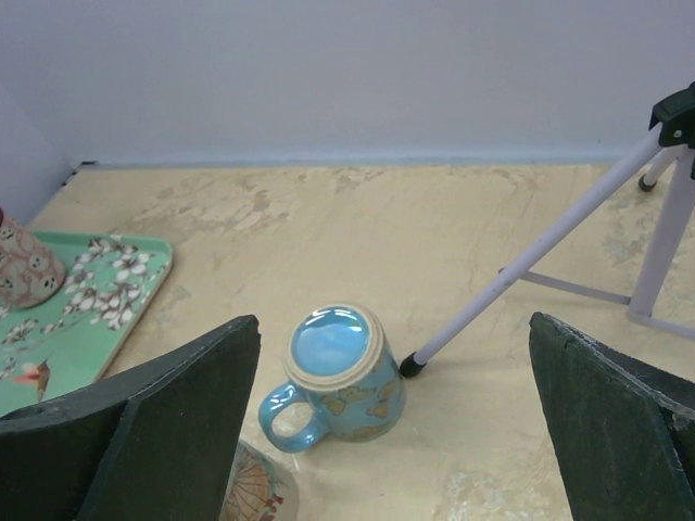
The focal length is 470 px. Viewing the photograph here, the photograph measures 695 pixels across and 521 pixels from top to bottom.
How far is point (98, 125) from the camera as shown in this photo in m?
0.84

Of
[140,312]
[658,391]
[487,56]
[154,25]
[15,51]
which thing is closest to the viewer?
[658,391]

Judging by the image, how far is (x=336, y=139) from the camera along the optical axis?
717 millimetres

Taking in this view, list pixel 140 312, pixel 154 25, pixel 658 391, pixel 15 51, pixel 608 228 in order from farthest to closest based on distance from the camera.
1. pixel 15 51
2. pixel 154 25
3. pixel 140 312
4. pixel 608 228
5. pixel 658 391

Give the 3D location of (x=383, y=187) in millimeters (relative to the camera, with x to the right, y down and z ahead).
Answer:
(52, -102, 659)

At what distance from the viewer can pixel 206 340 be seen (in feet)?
0.40

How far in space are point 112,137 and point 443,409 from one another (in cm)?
73.4

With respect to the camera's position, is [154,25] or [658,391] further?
[154,25]

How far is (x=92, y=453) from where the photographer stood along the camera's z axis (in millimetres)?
76

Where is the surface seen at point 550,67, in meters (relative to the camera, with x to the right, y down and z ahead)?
(0.243, -0.232, 0.544)

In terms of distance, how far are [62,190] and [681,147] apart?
90.9cm

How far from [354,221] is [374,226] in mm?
29

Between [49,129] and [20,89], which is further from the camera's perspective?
[49,129]

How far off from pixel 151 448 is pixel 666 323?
0.43m

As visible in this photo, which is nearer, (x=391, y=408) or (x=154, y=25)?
(x=391, y=408)

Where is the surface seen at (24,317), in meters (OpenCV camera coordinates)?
(-0.422, 0.075, 0.658)

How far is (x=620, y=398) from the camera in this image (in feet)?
0.26

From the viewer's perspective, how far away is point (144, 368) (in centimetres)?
10.6

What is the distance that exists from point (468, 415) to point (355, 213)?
1.027 feet

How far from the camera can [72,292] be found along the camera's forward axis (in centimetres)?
66.8

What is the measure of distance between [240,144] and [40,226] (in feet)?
1.13

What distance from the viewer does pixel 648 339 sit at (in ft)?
1.39

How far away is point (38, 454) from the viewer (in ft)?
0.21
